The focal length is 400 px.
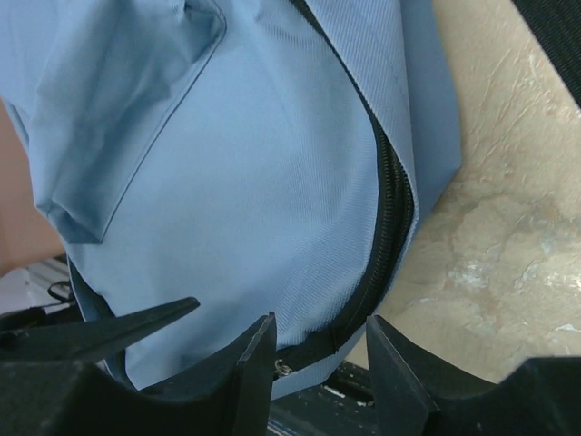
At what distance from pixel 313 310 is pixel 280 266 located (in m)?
0.037

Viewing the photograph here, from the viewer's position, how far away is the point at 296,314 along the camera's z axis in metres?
0.181

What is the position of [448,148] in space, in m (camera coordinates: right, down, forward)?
(0.077, -0.034, 0.186)

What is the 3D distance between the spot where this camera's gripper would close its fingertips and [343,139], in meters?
0.081

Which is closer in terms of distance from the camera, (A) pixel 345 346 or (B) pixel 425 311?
(A) pixel 345 346

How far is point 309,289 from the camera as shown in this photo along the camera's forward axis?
0.587 feet

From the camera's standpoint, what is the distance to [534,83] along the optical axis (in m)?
0.173

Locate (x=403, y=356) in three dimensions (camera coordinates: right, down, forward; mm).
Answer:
(27, 33, 91)

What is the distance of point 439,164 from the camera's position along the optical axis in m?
0.185

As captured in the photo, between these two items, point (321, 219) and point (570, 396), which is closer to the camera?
point (570, 396)

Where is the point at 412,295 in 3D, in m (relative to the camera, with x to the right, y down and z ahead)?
(0.076, 0.048, 0.238)

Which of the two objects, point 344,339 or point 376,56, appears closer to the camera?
point 376,56

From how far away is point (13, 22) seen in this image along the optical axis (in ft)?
0.905

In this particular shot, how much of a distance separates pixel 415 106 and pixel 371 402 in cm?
21.2

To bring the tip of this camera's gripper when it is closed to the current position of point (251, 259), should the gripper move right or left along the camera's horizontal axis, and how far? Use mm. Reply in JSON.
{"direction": "left", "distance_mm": 33}

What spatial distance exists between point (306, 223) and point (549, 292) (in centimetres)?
12.8

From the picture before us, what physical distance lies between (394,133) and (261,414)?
10.2 cm

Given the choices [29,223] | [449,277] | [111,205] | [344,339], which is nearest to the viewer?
[344,339]

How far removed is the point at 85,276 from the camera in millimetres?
328

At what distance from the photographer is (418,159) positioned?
179 millimetres

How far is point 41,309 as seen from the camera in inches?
18.37

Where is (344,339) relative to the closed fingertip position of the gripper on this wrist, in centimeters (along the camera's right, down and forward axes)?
(1.2, 1.5, 2.4)

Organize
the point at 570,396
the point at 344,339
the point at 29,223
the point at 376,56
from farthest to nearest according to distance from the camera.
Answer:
the point at 29,223
the point at 344,339
the point at 376,56
the point at 570,396

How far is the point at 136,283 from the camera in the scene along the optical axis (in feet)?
0.985

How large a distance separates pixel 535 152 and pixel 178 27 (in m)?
0.181

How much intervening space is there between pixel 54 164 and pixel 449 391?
27.2 centimetres

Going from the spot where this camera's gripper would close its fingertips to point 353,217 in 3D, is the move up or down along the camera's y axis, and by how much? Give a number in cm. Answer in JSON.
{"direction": "up", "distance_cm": 3.8}
